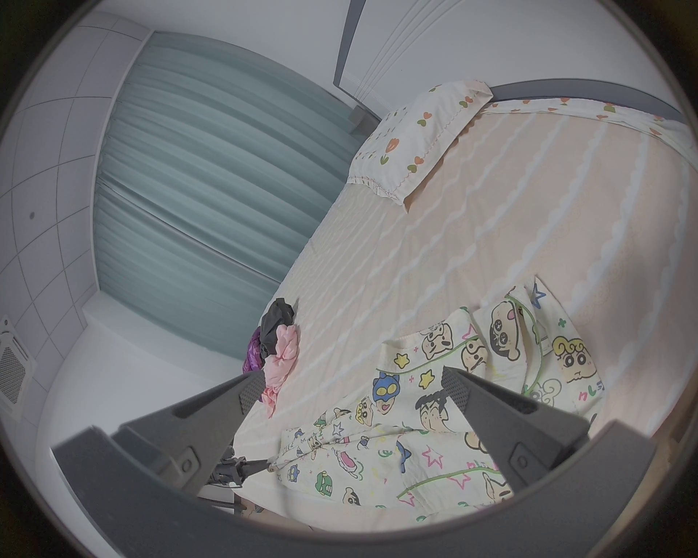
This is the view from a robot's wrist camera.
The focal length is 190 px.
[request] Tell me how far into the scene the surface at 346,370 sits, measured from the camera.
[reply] Close to 13.7 inches.
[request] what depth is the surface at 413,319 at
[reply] The depth is 10.7 inches.
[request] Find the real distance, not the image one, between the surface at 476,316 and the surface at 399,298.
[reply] That's roughly 6.0 inches.
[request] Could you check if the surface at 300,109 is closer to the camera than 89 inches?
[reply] yes
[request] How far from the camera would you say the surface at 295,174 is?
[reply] 53.2 inches, roughly.
